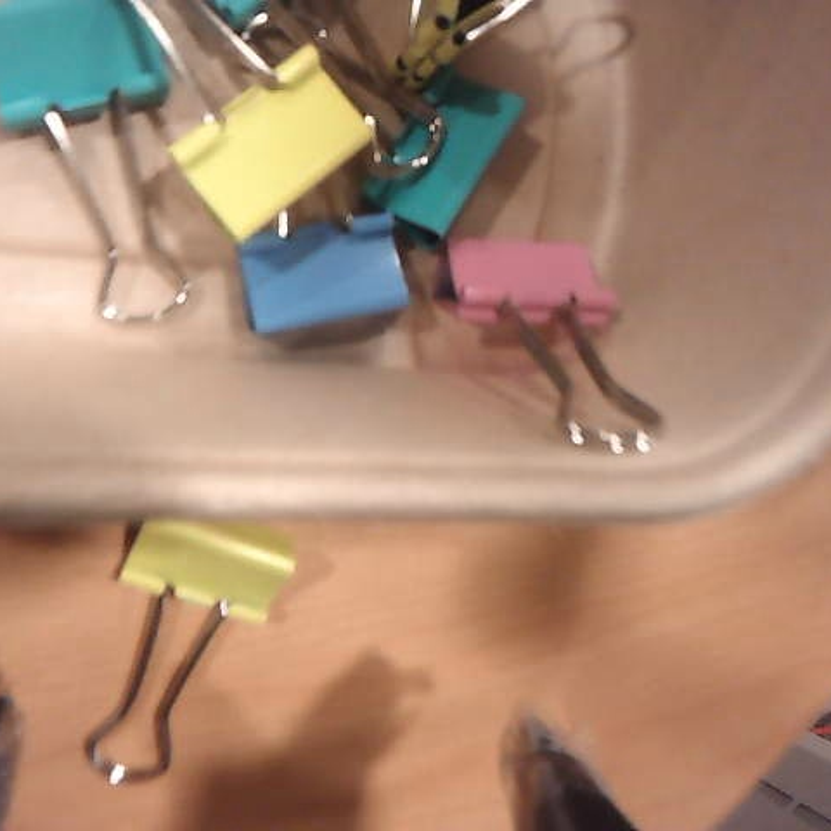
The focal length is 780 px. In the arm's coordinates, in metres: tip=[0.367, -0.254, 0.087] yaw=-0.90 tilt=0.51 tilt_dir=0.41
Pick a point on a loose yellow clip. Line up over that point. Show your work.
Loose yellow clip: pixel (203, 568)
Where the gripper would land: (250, 629)
Error right in the image ≈ -0.008 m
Error up in the image ≈ 0.012 m
Image right, in the arm's axes = (cos(yaw), sin(yaw)) = (cos(-0.90), sin(-0.90)) = (0.622, -0.783)
Image up, in the arm's axes = (-sin(yaw), cos(yaw)) = (0.783, 0.622)
Move = error right × image right + error up × image up = -0.008 × (0.622, -0.783) + 0.012 × (0.783, 0.622) = (0.004, 0.014) m
Target = tip + move = (0.367, -0.254) + (0.004, 0.014) = (0.371, -0.240) m
Length of the move = √(0.004² + 0.014²) = 0.015 m
Lined up to begin with (within 0.02 m)? 0.015 < 0.02, so yes
